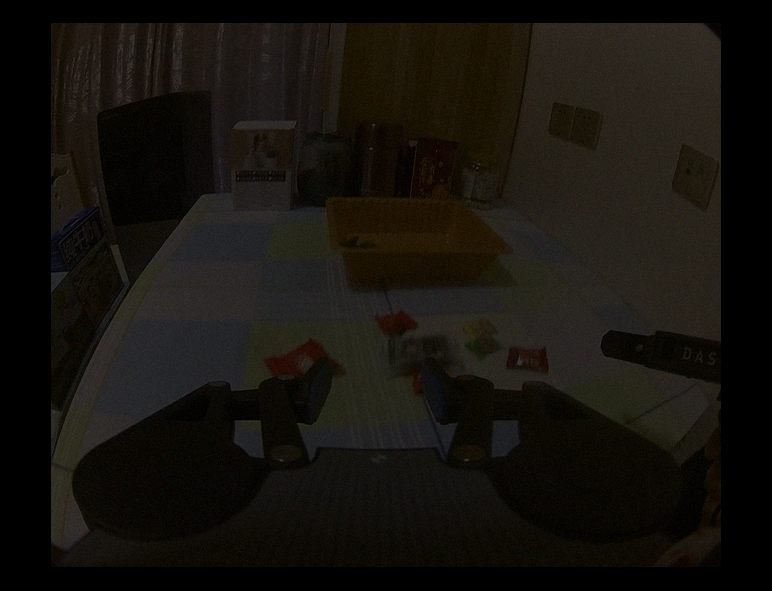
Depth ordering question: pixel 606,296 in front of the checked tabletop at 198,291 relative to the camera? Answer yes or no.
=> no
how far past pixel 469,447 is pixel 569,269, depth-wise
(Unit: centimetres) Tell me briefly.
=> Approximately 49.5 cm.
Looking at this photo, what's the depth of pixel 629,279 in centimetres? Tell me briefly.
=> The depth is 45.9 cm.
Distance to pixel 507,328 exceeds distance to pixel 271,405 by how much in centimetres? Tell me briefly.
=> Around 31.0 cm deeper.
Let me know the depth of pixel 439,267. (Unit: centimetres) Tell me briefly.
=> 44.8 cm, roughly.
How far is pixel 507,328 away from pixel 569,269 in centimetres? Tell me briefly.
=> About 29.2 cm.
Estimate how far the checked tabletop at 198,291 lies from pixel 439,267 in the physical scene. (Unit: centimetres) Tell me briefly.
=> Somewhere around 34.7 cm.
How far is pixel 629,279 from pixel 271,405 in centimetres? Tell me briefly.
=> Looks like 64.4 cm.
